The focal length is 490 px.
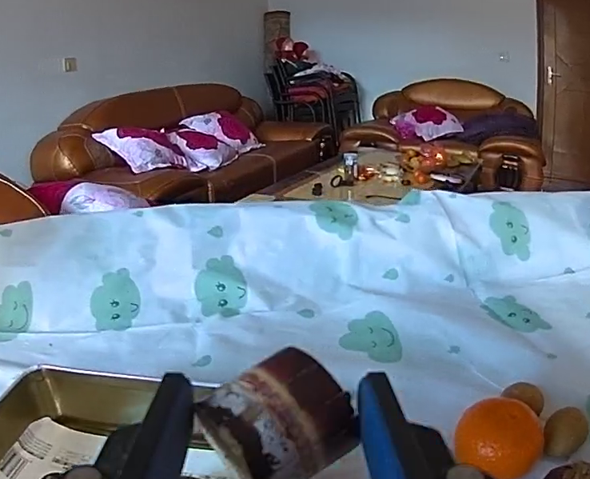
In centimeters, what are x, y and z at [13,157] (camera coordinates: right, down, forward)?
(-154.1, -46.7, 235.5)

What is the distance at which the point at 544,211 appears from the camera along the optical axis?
1.512 feet

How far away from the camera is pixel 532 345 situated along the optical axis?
1.043 ft

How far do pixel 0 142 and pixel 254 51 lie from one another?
107.47 inches

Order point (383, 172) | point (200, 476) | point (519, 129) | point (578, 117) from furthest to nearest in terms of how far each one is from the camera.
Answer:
point (578, 117) > point (519, 129) > point (383, 172) > point (200, 476)

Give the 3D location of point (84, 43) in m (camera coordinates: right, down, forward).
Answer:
(-1.303, -1.244, 2.690)

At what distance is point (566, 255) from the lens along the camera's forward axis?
1.439 feet

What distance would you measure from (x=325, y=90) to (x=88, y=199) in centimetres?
299.6

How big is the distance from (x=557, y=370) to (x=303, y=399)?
252 mm

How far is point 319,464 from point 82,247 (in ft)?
1.213

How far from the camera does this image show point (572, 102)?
3.720 metres

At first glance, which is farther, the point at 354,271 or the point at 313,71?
the point at 313,71

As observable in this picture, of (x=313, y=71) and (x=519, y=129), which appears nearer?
(x=519, y=129)

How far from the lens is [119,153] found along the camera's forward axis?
2.412 metres

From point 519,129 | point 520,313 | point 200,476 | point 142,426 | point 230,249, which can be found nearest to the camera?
point 142,426

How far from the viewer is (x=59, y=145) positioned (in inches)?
93.27

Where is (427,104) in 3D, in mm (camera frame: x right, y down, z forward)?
(1087, -1111, 3810)

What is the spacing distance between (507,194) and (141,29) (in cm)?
326.4

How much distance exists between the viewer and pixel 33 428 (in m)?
0.237

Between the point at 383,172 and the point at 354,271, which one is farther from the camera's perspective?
the point at 383,172

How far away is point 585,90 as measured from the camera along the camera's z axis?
363.8 cm

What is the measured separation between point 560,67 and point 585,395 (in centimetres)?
436.2

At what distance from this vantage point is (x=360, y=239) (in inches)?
16.90
